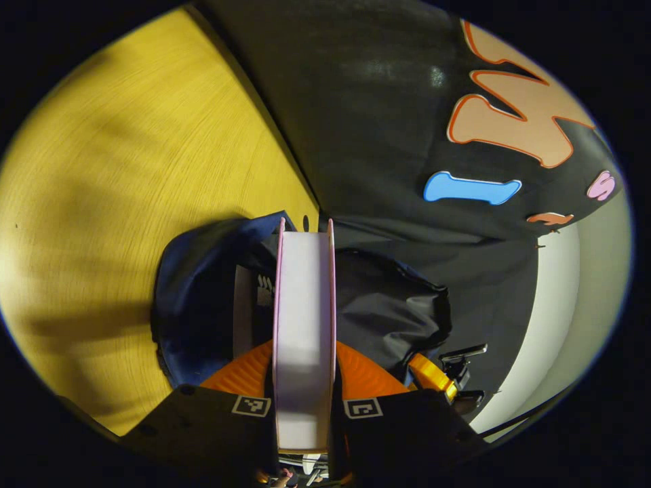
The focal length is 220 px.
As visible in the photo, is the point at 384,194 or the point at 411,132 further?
the point at 384,194

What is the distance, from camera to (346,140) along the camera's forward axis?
1.186ft

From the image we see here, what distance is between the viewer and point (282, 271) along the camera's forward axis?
12.4cm

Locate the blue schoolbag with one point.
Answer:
[199, 297]

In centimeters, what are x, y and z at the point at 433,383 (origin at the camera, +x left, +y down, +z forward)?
(-15.3, 21.2, 20.9)

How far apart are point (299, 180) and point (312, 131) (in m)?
0.19

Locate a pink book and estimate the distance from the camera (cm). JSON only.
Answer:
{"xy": [304, 324], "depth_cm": 11.0}

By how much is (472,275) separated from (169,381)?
1.23m

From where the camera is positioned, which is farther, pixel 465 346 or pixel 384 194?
pixel 465 346

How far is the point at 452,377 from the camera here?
274 mm

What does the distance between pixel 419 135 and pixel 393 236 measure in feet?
1.91

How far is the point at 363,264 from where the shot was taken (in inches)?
12.46

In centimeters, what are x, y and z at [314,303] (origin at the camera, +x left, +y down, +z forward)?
(0.6, 3.8, 11.7)

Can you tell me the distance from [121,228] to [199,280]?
3.28 inches

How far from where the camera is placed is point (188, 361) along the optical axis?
0.14 m

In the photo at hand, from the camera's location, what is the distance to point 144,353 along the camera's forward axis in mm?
110

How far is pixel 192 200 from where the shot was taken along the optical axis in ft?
0.61

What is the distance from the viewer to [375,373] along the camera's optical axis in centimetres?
9.0

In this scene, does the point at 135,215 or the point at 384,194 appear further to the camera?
the point at 384,194
